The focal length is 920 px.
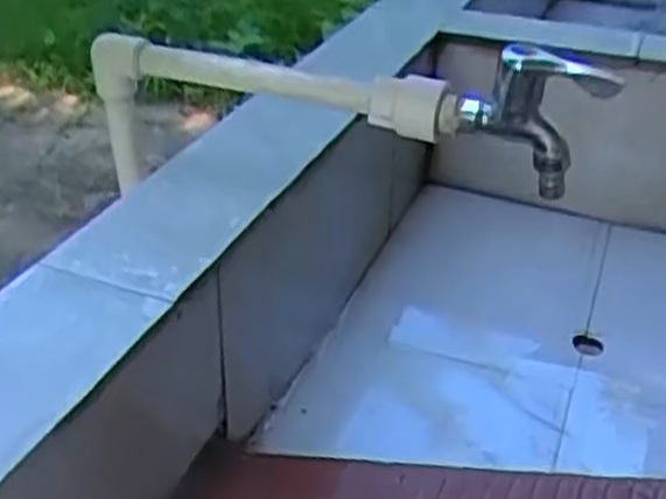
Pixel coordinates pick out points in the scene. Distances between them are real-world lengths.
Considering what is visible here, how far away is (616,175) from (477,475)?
0.440m

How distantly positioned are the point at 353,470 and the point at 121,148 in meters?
0.277

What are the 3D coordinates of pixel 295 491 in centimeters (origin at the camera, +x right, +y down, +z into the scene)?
(-2.3, 14.9, 56.6)

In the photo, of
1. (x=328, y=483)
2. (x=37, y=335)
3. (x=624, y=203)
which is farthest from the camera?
(x=624, y=203)

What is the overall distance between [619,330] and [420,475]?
0.450 meters

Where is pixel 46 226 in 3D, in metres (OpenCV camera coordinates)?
(-0.681, -0.054, 2.205)

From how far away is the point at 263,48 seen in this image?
2569 millimetres

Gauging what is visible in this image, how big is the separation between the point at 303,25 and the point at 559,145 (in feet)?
6.224

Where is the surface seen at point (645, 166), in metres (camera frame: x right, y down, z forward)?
(0.293, -0.078, 0.855)

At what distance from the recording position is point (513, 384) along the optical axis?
1.138m

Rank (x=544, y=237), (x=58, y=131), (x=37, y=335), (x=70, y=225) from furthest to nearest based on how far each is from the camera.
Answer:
(x=58, y=131), (x=70, y=225), (x=544, y=237), (x=37, y=335)

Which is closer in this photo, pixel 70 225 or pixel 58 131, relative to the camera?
pixel 70 225

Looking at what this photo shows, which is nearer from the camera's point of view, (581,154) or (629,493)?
(629,493)

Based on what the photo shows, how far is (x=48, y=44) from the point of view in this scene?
108.85 inches

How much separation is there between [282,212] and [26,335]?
527 mm

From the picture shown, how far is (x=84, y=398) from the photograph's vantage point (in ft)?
1.438

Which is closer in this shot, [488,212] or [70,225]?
[488,212]

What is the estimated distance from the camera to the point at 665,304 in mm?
926

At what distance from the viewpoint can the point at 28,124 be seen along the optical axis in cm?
268.7

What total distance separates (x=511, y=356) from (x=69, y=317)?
71.3 centimetres

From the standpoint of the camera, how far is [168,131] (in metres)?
2.490

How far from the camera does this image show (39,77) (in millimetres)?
2767

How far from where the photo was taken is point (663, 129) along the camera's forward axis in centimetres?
81.4
